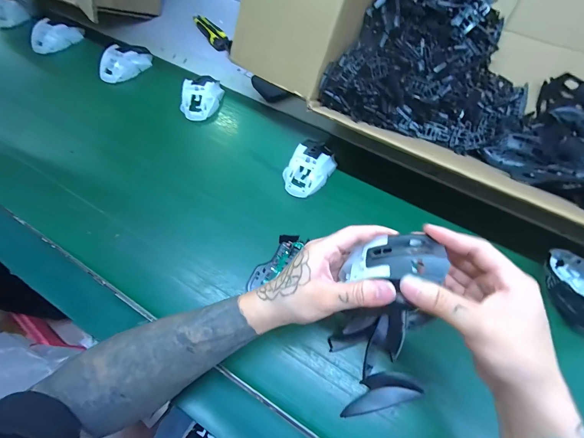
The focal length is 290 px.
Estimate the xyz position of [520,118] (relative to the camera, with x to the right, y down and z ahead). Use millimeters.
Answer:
(350, -154, 437)

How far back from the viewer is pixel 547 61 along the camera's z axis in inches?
16.75

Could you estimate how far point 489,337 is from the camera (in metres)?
0.19

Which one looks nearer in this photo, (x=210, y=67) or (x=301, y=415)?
(x=301, y=415)

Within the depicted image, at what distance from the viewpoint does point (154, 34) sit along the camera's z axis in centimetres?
67.4

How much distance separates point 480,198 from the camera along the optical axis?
0.47 metres

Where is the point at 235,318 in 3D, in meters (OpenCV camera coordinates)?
(-0.053, 0.093, 0.268)

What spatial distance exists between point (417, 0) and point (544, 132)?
0.889 ft

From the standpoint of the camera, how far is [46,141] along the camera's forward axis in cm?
89.5

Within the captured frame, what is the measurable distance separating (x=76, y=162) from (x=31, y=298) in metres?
0.50

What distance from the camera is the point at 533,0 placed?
0.41 meters

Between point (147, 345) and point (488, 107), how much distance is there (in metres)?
0.56

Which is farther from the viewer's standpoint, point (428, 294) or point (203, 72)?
point (203, 72)

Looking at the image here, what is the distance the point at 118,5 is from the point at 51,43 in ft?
0.55

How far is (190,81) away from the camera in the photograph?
534 millimetres

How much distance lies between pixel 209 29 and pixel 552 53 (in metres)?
0.64

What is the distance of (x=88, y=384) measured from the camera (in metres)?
0.25

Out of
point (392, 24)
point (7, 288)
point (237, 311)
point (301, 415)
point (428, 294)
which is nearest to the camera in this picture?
point (428, 294)

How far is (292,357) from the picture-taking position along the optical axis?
332mm

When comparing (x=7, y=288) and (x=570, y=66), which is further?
(x=7, y=288)

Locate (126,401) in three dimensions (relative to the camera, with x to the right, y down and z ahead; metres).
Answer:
(-0.149, 0.165, 0.258)

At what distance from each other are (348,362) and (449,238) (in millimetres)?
186

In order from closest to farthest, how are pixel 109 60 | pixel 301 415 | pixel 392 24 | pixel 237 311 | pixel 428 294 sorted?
pixel 428 294 → pixel 237 311 → pixel 301 415 → pixel 392 24 → pixel 109 60
